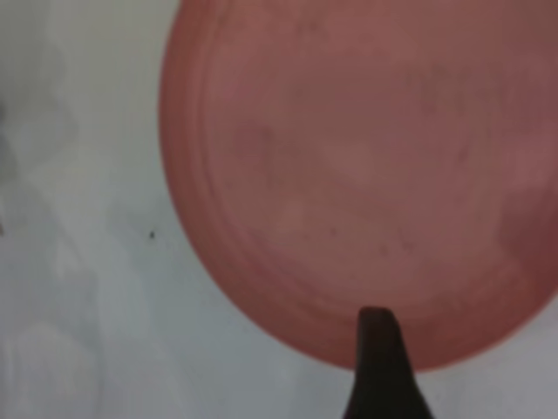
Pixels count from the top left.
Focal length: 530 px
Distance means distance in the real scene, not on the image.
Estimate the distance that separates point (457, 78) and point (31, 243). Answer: approx. 334 mm
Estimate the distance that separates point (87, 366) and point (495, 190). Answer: approx. 318 mm
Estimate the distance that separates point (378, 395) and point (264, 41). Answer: approx. 203 mm
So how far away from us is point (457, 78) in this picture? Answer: approx. 209 mm
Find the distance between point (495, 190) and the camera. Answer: approx. 208 mm
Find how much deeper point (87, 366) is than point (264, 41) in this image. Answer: approx. 142 mm
